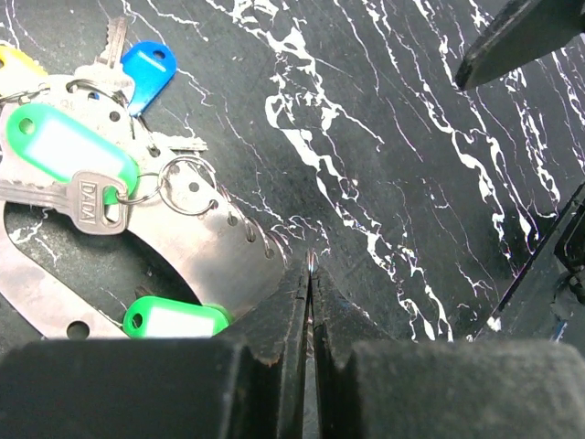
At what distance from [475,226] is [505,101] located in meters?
0.154

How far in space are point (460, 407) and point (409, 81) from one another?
12.21 inches

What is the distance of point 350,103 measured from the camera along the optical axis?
266 mm

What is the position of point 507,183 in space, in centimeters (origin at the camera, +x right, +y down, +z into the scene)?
(19.6, -3.3, 34.6)

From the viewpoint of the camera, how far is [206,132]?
0.684 feet

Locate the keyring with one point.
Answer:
(209, 244)

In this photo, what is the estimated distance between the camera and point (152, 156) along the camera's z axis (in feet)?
0.546

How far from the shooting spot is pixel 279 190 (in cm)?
22.3

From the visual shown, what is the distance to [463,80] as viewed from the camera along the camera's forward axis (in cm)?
13.5

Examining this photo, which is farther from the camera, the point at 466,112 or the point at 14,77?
the point at 466,112

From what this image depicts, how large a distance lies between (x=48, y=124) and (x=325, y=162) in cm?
14.6

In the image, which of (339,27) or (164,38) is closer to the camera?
(164,38)

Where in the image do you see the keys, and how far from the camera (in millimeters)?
(100, 203), 153 millimeters

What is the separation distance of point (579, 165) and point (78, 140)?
497mm

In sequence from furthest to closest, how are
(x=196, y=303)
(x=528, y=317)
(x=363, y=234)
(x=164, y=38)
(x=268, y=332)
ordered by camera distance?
(x=528, y=317) > (x=363, y=234) > (x=164, y=38) > (x=196, y=303) > (x=268, y=332)

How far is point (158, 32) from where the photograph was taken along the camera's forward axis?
207 mm

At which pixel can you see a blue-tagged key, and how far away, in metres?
(149, 73), 0.196 metres

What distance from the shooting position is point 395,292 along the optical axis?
250 mm

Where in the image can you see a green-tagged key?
(71, 146)

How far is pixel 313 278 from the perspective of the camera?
12.1 centimetres

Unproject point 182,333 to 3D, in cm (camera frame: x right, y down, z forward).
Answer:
(-4.2, 4.4, 15.5)

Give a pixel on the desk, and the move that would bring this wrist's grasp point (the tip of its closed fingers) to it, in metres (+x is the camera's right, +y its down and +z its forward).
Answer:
(410, 137), offset (0.082, -0.080, 0.141)
